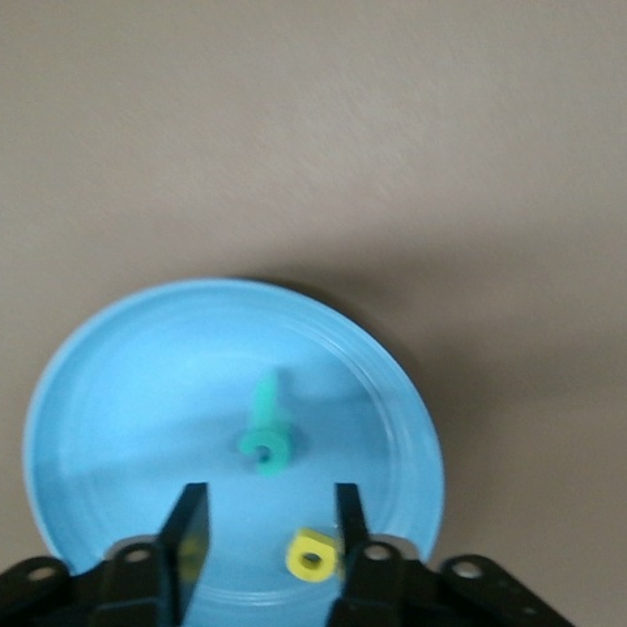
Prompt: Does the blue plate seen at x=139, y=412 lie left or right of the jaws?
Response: left

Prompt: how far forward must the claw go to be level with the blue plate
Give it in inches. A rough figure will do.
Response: approximately 3 in

